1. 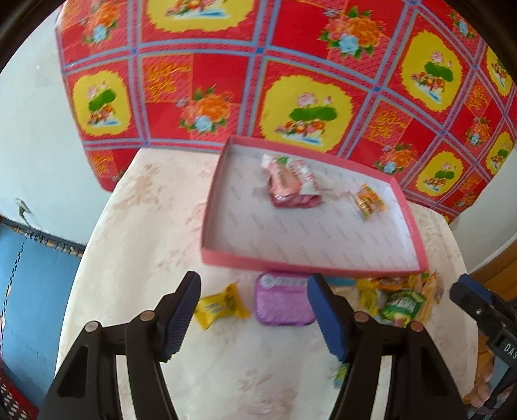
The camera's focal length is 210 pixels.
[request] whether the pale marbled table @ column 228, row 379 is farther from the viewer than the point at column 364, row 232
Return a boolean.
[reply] False
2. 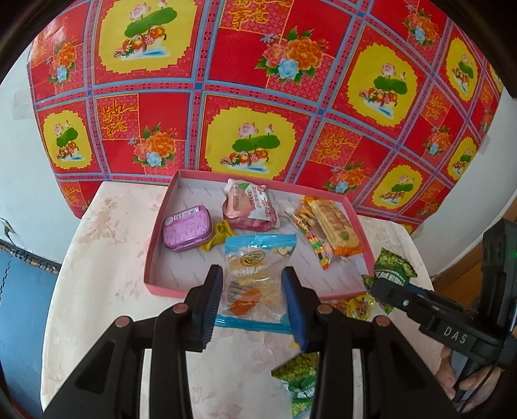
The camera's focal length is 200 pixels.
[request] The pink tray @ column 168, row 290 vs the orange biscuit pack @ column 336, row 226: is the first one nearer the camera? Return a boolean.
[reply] True
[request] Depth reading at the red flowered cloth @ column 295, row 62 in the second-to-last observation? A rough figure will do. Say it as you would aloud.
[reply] Eighteen centimetres
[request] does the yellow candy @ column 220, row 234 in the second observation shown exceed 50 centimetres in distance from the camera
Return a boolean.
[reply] False
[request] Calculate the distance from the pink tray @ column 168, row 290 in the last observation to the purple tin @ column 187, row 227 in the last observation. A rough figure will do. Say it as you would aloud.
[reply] Seven centimetres
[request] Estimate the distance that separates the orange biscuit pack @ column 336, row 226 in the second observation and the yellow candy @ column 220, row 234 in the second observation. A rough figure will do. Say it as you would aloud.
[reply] Fifteen centimetres
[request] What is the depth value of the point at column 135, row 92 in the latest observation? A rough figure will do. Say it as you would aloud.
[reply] Seventeen centimetres
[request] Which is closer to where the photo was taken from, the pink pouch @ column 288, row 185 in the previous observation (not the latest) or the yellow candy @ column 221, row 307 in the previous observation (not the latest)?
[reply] The yellow candy
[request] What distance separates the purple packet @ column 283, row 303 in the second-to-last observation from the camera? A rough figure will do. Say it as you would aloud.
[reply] Sixteen centimetres
